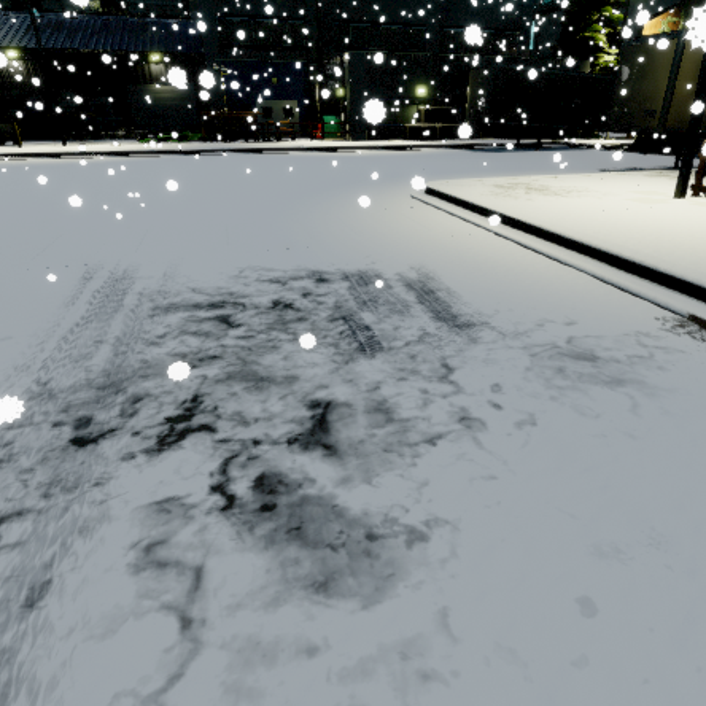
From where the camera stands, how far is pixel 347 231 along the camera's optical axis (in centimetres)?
944

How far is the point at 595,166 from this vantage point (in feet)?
63.6

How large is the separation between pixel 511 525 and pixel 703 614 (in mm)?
917

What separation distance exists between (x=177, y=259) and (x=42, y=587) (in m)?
5.96

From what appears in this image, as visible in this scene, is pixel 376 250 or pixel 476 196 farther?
pixel 476 196

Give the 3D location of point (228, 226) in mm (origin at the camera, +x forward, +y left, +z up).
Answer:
(10063, 2366, 2468)

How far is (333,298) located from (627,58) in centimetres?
1661

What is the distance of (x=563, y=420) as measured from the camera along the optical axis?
3.56 meters

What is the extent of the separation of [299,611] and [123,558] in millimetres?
986

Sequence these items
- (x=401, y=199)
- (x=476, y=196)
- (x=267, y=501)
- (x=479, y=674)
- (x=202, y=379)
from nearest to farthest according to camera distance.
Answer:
1. (x=479, y=674)
2. (x=267, y=501)
3. (x=202, y=379)
4. (x=476, y=196)
5. (x=401, y=199)

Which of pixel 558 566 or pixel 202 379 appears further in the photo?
pixel 202 379

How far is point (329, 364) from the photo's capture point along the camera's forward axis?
14.9 ft

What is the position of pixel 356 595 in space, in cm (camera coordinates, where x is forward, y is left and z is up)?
(241, -3, -112)

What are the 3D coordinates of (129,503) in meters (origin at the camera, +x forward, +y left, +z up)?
(3.08, 1.25, -0.85)

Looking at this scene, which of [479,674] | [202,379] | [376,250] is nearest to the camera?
[479,674]

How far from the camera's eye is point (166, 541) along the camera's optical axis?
110 inches

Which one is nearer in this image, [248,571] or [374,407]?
[248,571]

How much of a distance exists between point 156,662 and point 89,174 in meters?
20.1

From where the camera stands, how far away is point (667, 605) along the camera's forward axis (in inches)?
87.0

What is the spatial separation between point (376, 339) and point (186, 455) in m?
2.15

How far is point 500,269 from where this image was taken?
6.95 m

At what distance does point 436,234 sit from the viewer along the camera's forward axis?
906 centimetres

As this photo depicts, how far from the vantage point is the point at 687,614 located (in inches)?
85.0
